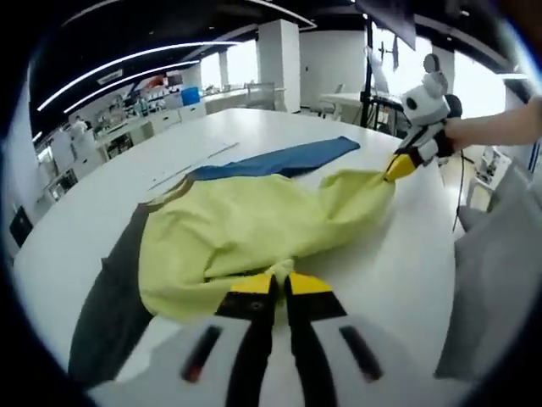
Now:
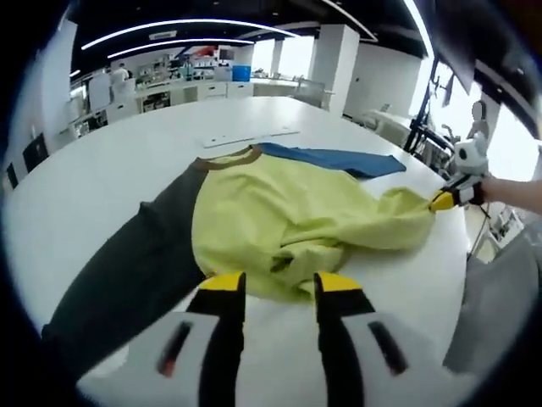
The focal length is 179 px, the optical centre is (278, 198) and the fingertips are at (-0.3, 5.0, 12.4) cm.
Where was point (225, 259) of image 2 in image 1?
[161, 298]
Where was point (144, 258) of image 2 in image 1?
[110, 307]
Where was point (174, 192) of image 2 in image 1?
[122, 243]
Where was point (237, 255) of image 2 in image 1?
[169, 294]
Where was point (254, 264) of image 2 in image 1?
[183, 298]
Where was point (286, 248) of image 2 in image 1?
[212, 276]
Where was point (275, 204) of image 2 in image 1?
[201, 233]
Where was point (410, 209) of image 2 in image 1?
[358, 190]
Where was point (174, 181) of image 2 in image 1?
[124, 232]
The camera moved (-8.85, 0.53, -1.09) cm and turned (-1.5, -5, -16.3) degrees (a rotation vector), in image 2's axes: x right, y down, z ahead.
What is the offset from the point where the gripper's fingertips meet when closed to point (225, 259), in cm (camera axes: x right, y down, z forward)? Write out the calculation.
Same point in image 1: (161, 298)
Lens distortion: too large to triangulate
Depth ≈ 16.6 cm
Right of the camera ≈ -5.3 cm
Down from the camera ≈ 6.1 cm
Offset = (right, down, depth) - fingertips = (-5.3, 6.1, 16.6) - (-0.3, 5.0, 12.4) = (-5.0, 1.1, 4.2) cm
Between the fingers? no
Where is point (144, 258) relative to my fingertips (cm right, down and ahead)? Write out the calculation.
Same point in image 1: (110, 307)
Lens distortion: too large to triangulate
Depth ≈ 15.1 cm
Right of the camera ≈ -15.2 cm
Down from the camera ≈ 6.8 cm
Offset = (right, down, depth) - fingertips = (-15.2, 6.8, 15.1) - (-0.3, 5.0, 12.4) = (-14.9, 1.8, 2.7) cm
Between the fingers? no
